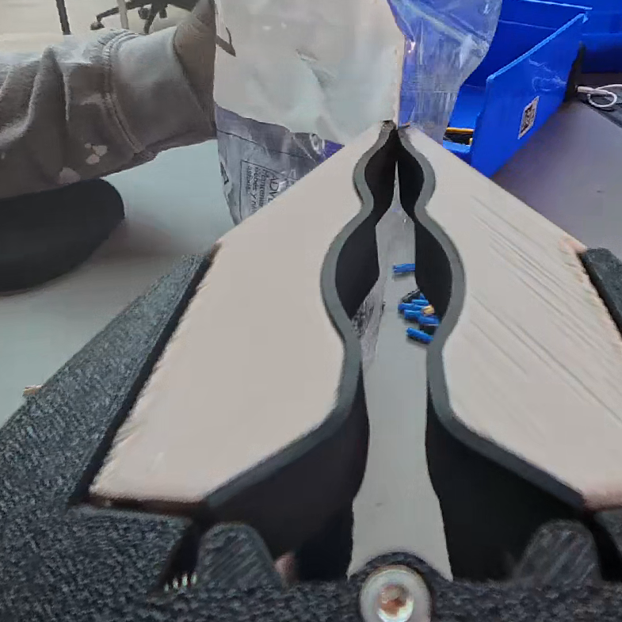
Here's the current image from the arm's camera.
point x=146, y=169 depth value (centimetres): 53.0
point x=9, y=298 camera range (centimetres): 39.9
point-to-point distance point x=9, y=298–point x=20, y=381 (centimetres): 7.6
